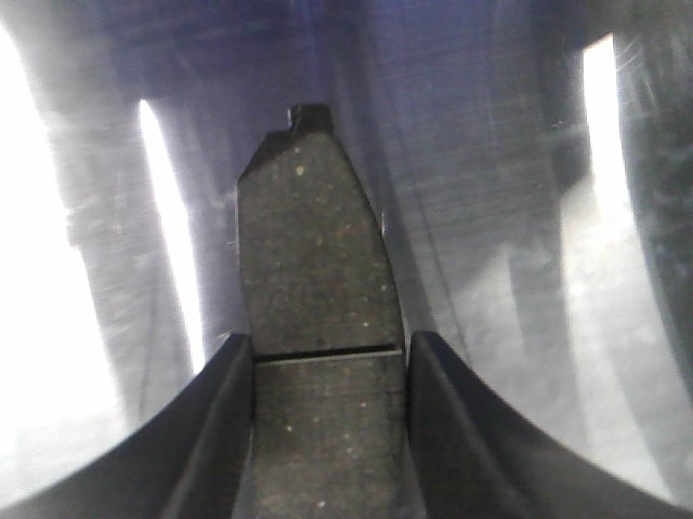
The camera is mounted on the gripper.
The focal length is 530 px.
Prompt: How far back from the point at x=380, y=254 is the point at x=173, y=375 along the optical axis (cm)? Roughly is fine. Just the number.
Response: 14

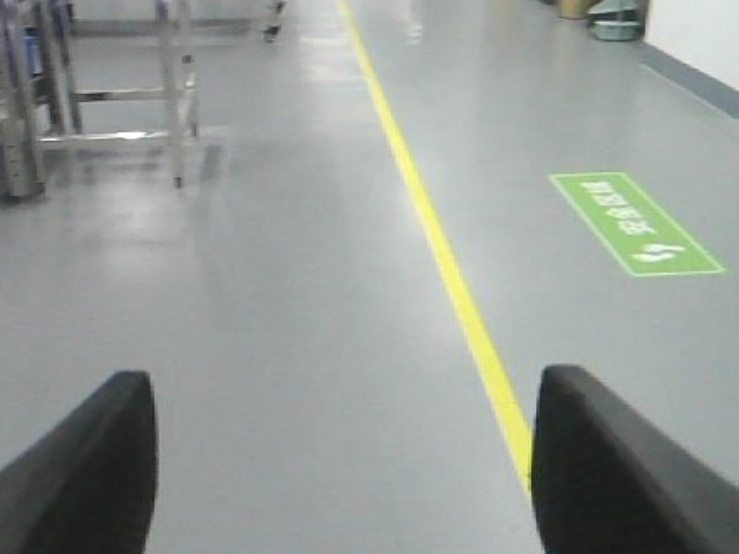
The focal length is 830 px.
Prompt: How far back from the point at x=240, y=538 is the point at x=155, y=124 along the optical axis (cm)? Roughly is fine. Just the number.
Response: 196

